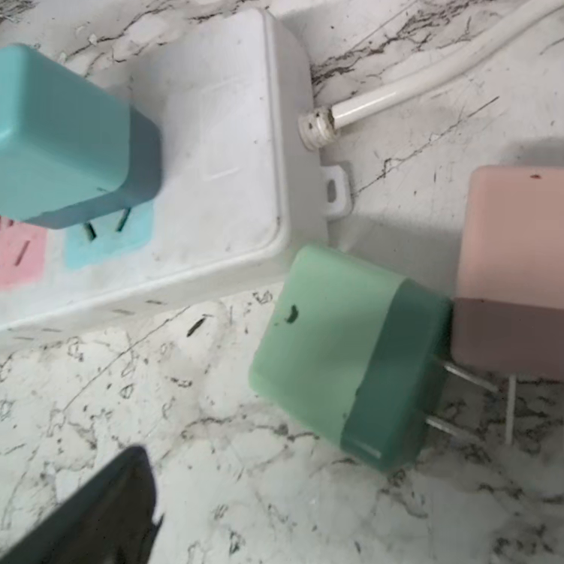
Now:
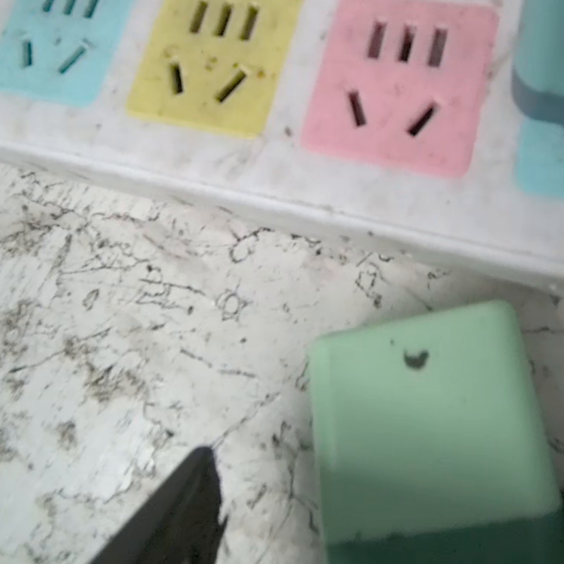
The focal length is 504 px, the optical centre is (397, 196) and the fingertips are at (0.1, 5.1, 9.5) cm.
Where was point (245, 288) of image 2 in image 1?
[10, 393]
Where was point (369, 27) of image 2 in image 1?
out of view
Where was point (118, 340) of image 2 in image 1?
out of view
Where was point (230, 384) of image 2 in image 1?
[12, 458]
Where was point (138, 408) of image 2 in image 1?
out of view
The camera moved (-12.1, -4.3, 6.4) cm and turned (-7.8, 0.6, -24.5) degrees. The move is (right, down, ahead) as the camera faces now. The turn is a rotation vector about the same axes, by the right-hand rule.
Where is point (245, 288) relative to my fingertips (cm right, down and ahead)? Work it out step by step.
In image 1: (10, 393)
Lens distortion: small
Without the rotation = (10, 393) rotated by (7.8, -0.6, 24.5) degrees = (-23, 147)
Disparity in x = -23 - 245 = -268 px
Pixels from centre = -23 - 397 = -420 px
Depth = (focal length · move right - pixels from centre · move ahead) / disparity = (504 · (-12.1) - (-420) · 6.4) / (-268) = (-6098.4 - (-2688)) / (-268) = -3410.4 / (-268) = 12.7 cm
Right of the camera ≈ -3.8 cm
Down from the camera ≈ 2.1 cm
From the fingertips = (right, down, depth) - fingertips = (-3.8, 2.1, 12.7) - (0.1, 5.1, 9.5) = (-3.9, -3.0, 3.2) cm
If I closed now, would that point be between the fingertips? no
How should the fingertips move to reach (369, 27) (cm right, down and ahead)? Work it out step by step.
In image 1: out of view, so can't triangulate
Depth ≈ 10.4 cm
Right of the camera ≈ -0.6 cm
Down from the camera ≈ -3.3 cm
From the fingertips = (right, down, depth) - fingertips = (-0.6, -3.3, 10.4) - (0.1, 5.1, 9.5) = (-0.7, -8.4, 0.9) cm
If I closed now, would that point be between the fingertips? no
